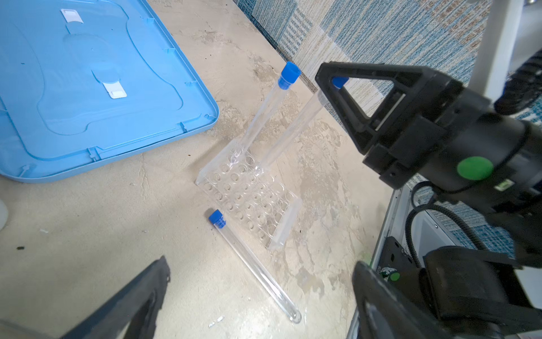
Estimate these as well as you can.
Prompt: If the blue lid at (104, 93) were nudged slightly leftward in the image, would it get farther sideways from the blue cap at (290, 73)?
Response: Yes

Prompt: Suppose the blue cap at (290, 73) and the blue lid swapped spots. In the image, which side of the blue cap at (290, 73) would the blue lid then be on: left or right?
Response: Right

